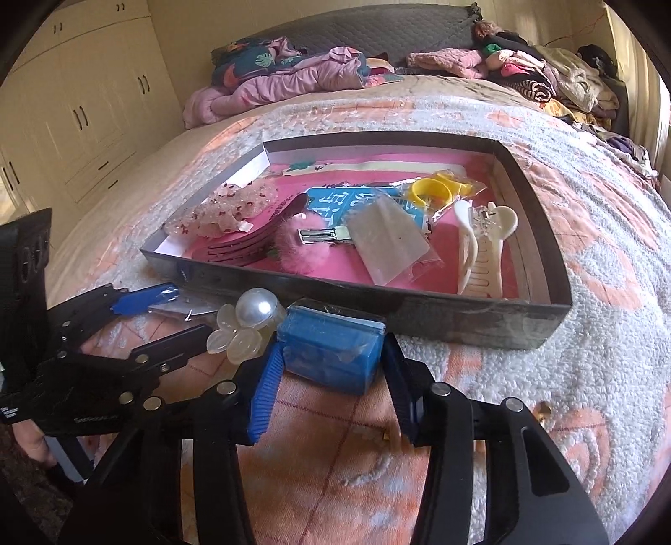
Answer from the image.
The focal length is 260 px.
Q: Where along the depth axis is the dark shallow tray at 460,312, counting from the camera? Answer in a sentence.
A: I'd estimate 10 cm.
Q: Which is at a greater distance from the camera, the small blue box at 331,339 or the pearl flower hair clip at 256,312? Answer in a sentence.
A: It would be the pearl flower hair clip.
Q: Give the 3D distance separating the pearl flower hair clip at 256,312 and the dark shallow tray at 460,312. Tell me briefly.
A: roughly 9 cm
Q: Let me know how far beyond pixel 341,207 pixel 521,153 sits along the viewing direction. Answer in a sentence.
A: My estimate is 4 cm.
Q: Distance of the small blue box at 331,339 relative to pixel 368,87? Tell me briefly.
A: Best guess: 115 cm.
